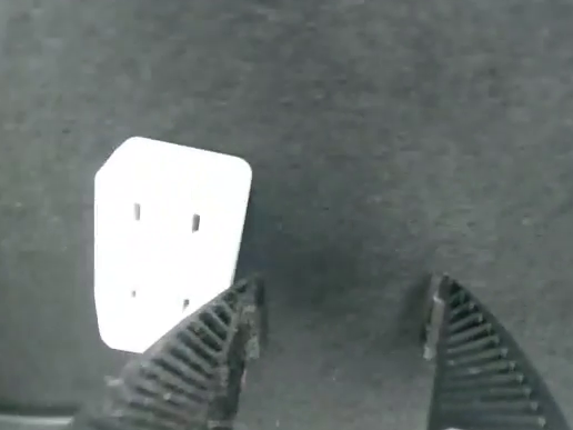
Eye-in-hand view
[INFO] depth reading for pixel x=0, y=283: 13.9 cm
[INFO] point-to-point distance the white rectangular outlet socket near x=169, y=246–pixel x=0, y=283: 5.4 cm
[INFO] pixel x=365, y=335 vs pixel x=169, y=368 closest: Pixel x=169, y=368
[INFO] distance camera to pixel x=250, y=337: 12.1 cm
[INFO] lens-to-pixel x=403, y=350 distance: 13.7 cm
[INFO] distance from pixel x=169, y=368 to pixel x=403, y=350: 6.8 cm
